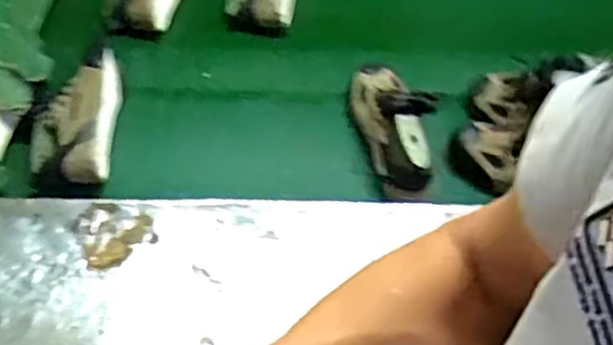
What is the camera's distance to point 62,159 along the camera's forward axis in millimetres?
984

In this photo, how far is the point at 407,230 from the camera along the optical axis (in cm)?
100.1

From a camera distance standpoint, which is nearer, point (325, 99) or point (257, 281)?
point (257, 281)

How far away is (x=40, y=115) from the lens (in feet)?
3.360

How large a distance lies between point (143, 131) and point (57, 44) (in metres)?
0.234

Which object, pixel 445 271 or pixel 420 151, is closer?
pixel 445 271

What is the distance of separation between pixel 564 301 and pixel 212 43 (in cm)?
102.1

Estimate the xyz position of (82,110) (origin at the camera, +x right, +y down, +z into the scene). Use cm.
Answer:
(-34.3, -9.4, 101.5)

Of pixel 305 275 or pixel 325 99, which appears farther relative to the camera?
pixel 325 99

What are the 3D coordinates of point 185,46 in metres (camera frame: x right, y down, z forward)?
(-0.219, -0.226, 1.218)

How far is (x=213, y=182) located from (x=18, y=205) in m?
0.298

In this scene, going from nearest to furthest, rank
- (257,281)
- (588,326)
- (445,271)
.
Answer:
1. (588,326)
2. (445,271)
3. (257,281)

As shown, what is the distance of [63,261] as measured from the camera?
900 millimetres

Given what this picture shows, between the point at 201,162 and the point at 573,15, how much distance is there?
3.098 feet

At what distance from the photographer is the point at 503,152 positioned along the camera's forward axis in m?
1.108

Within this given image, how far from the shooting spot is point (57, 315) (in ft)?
2.828

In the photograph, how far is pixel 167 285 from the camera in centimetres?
90.9

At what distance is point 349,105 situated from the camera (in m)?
1.171

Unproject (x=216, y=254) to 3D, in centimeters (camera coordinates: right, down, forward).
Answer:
(-12.6, 11.2, 94.1)

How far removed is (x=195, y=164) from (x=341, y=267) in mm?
285

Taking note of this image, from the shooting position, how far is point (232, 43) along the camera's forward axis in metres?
1.241

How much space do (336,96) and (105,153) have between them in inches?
16.56

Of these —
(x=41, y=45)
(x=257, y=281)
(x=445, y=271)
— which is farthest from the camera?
(x=41, y=45)
